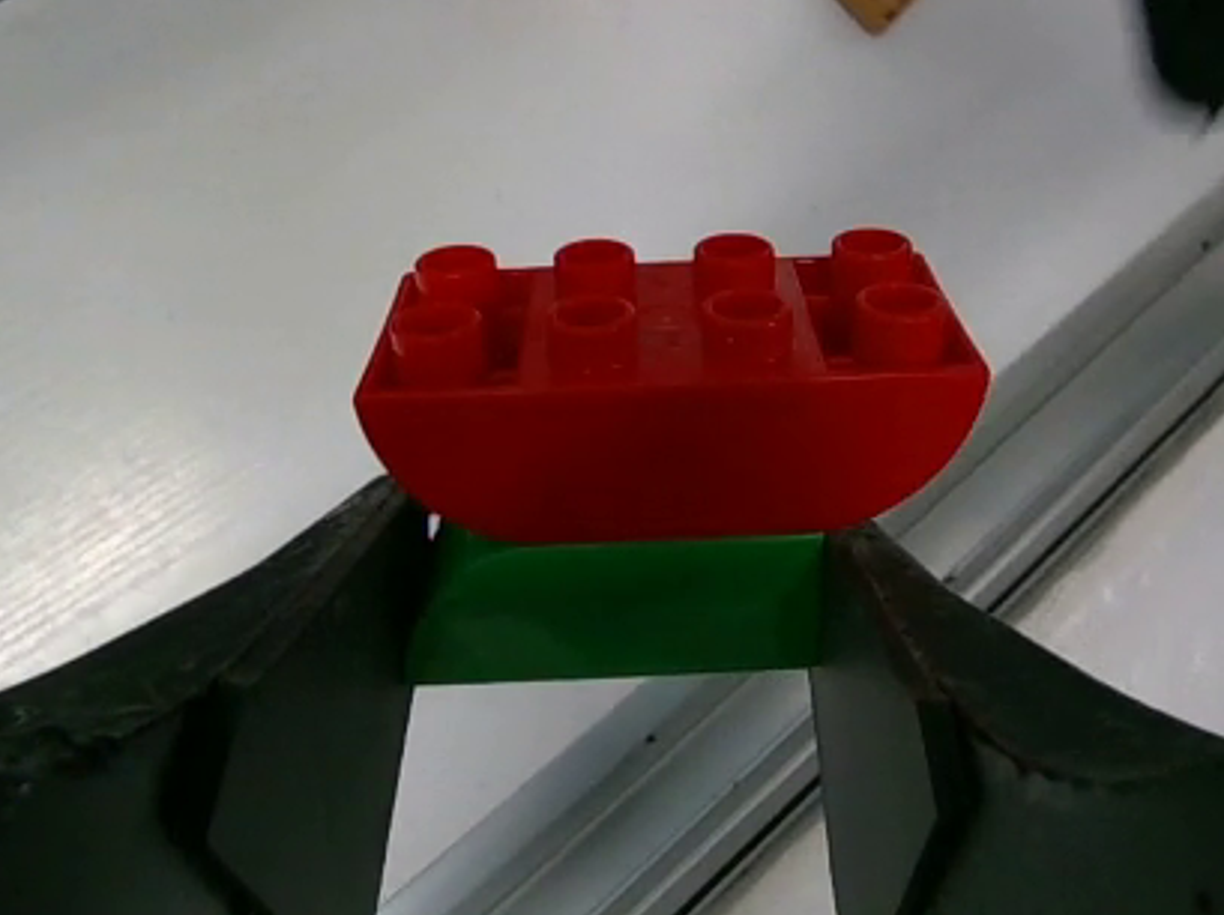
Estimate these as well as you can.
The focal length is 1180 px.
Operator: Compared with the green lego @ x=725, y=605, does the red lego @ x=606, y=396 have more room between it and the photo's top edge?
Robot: no
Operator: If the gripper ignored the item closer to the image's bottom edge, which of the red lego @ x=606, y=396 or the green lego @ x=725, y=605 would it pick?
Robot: the red lego
